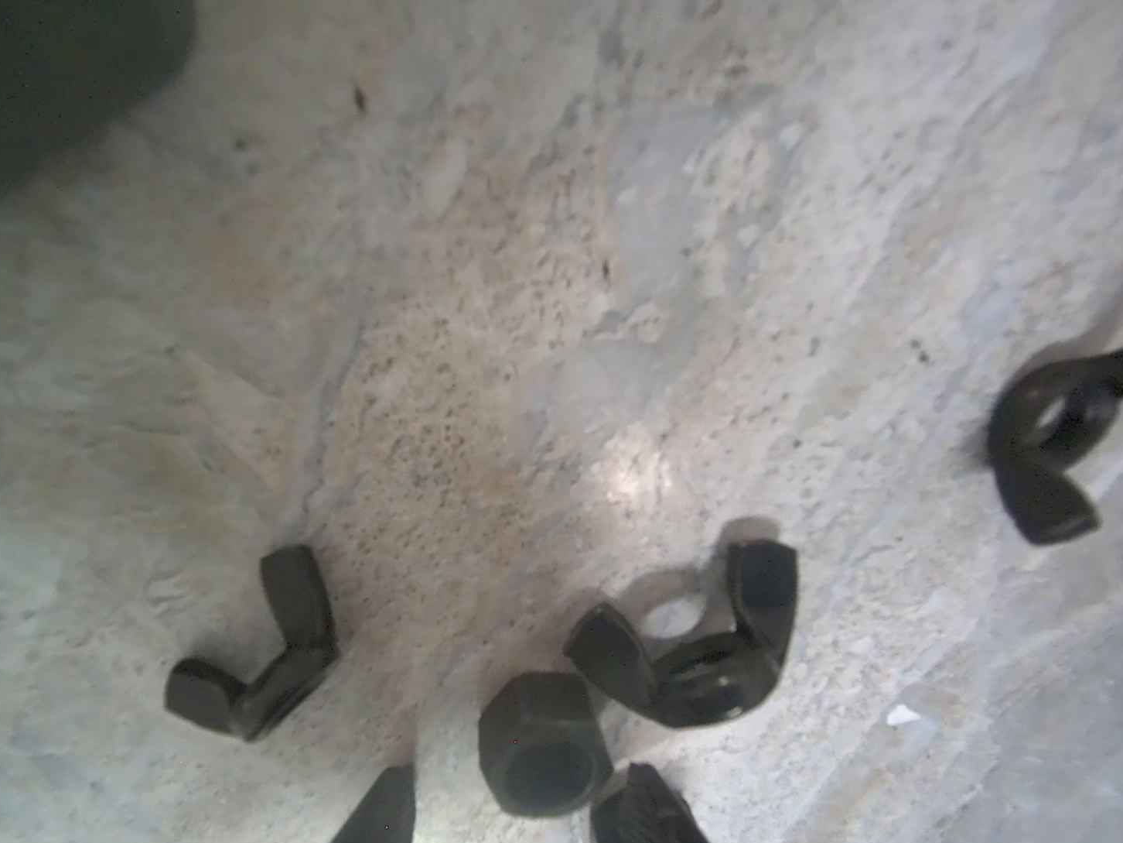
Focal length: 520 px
Teleop here, how wide is the hex nut @ (x=542, y=749) so I can set the jaws? About 20 millimetres.
Quick one: depth of the hex nut @ (x=542, y=749)? About 85 millimetres.
